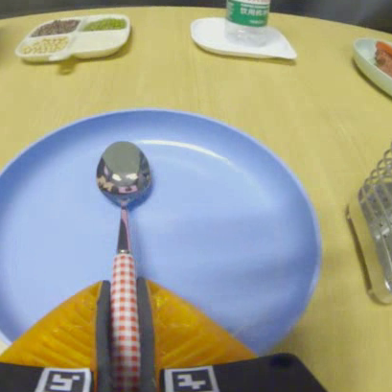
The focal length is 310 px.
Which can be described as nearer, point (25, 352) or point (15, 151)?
point (25, 352)

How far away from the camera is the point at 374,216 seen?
0.186 meters

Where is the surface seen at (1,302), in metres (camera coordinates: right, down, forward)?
(-0.099, 0.070, 0.137)

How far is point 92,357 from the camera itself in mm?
82

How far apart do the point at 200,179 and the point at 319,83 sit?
0.234 metres

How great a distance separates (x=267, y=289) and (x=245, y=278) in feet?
0.051

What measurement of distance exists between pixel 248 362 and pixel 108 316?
0.206ft

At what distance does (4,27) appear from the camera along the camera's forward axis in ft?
1.424

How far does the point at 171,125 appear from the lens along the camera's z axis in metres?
0.234

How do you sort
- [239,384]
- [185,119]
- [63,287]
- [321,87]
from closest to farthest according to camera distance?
[239,384] → [63,287] → [185,119] → [321,87]

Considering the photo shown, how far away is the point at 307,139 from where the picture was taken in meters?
0.270

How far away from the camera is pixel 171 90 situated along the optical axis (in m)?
0.303

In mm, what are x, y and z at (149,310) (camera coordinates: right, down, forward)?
(-16, 51, 115)

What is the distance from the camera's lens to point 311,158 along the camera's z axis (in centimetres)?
25.4

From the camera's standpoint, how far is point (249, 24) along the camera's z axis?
352 mm

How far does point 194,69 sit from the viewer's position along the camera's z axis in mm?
335

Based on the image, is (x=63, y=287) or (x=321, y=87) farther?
(x=321, y=87)

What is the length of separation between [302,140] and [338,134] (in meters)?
0.045

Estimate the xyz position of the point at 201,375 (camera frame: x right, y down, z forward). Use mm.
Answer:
(5, 54, 70)

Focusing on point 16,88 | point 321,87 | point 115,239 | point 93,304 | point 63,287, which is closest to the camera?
point 93,304

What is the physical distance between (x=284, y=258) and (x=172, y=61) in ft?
0.945

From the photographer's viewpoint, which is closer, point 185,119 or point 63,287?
point 63,287
